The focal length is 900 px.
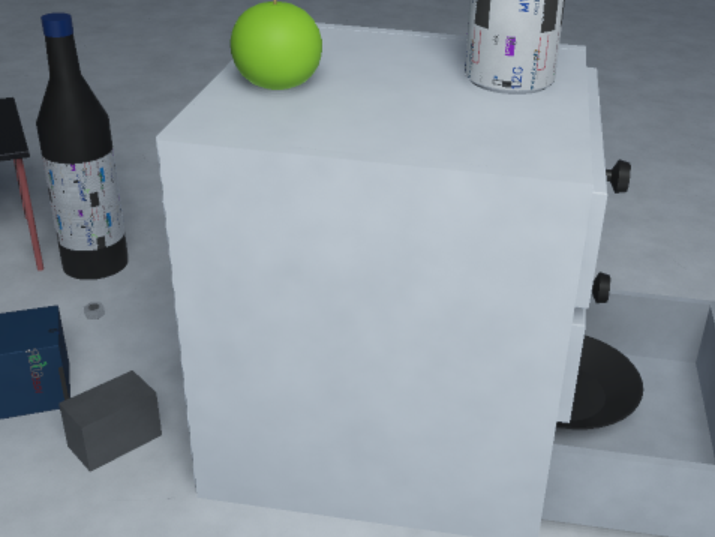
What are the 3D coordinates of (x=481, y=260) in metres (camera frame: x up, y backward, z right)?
(0.006, -0.614, 0.086)

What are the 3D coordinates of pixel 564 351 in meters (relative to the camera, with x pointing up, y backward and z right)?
(-0.060, -0.640, 0.149)

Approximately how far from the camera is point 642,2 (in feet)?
7.126

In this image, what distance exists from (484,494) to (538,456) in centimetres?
6.1

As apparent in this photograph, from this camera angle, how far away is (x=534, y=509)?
725mm

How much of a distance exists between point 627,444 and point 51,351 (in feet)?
1.766

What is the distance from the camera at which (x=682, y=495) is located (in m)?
0.712

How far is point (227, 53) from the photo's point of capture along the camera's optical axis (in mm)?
1781

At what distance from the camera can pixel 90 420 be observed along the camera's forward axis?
0.801 meters

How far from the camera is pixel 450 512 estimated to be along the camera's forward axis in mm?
745

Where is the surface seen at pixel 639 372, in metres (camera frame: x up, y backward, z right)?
(-0.108, -0.916, 0.291)

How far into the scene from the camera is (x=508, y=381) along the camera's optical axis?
0.664 m

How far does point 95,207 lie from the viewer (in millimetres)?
1040

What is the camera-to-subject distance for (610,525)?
2.441 ft
